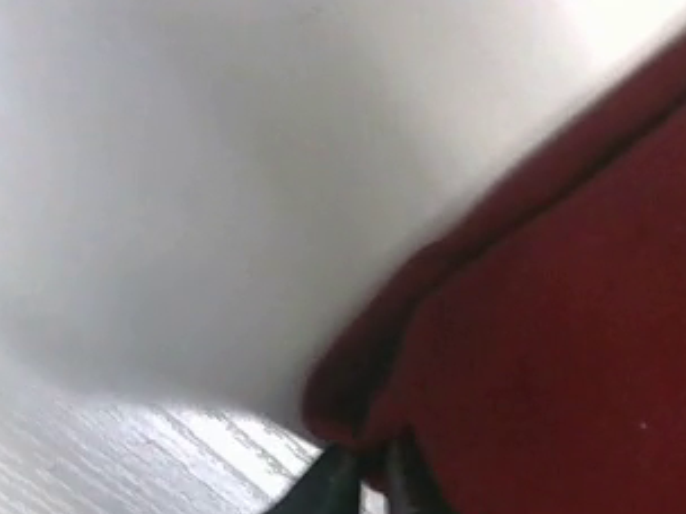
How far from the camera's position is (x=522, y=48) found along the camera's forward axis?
0.121 m

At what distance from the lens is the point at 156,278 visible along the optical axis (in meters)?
0.125

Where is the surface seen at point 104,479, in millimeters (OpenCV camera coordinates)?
(-37, 35, 140)

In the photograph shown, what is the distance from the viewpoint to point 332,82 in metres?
0.118

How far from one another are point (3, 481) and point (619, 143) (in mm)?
106

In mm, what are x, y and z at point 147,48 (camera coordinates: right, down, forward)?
(-23, -25, 111)

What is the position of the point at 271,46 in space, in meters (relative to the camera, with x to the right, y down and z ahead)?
(-0.009, -0.026, 0.114)

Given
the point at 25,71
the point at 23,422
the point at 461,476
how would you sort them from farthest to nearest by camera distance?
1. the point at 461,476
2. the point at 23,422
3. the point at 25,71

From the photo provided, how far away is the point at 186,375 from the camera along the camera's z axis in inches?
5.26

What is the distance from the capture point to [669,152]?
0.132m

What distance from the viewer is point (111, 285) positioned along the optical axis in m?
0.125

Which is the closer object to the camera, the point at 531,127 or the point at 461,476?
the point at 531,127

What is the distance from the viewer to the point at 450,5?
0.116 metres

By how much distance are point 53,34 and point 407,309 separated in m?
0.062

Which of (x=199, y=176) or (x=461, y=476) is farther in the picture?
(x=461, y=476)

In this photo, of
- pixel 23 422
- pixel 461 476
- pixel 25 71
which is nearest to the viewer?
pixel 25 71

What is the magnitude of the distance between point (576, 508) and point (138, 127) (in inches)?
4.21

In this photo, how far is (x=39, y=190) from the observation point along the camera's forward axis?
11.7cm

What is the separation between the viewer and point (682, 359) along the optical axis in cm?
15.3

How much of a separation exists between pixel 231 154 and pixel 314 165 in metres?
0.011

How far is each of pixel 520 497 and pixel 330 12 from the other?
9.5 centimetres

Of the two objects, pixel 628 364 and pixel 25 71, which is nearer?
pixel 25 71
